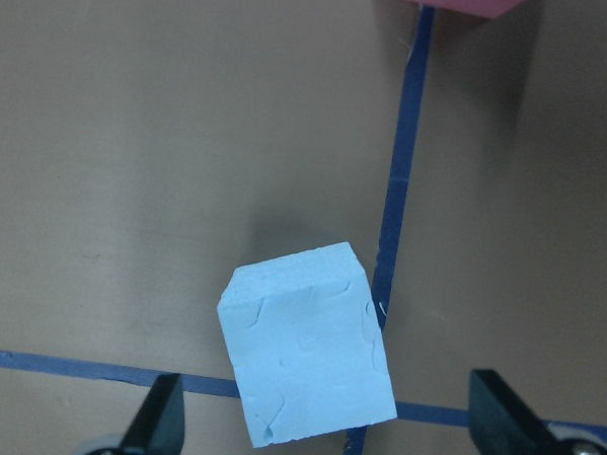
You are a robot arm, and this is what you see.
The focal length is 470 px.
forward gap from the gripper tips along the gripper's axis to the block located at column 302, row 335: 2 cm
